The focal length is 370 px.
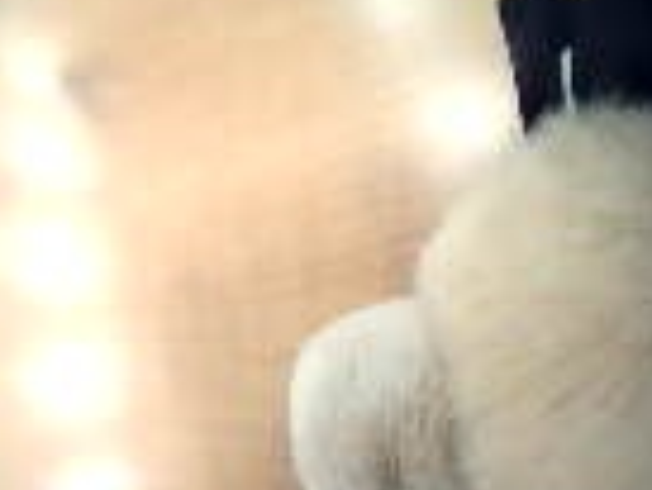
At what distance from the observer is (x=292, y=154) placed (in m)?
0.108

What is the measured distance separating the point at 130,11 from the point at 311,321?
0.440 feet

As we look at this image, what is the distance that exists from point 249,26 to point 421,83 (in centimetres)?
5.6

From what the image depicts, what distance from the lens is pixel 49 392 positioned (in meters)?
0.103

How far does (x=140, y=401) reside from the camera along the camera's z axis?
0.326 ft

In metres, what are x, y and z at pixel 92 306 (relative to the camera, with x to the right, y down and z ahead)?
(-0.077, 0.020, 0.107)

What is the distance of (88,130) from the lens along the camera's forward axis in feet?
0.386

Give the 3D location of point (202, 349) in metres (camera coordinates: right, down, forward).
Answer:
(-0.034, 0.030, 0.101)

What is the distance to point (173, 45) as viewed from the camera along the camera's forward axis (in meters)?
0.118

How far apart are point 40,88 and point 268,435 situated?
0.549ft

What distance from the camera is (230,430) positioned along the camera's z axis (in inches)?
3.79

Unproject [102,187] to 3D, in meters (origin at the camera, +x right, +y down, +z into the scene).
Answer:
(-0.075, -0.023, 0.113)

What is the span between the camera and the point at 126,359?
102 mm

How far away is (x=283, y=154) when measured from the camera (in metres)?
0.108

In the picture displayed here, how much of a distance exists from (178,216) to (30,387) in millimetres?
93

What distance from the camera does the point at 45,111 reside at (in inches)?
4.83

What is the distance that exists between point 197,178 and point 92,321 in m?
0.061

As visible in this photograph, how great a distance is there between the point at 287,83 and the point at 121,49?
0.069 m
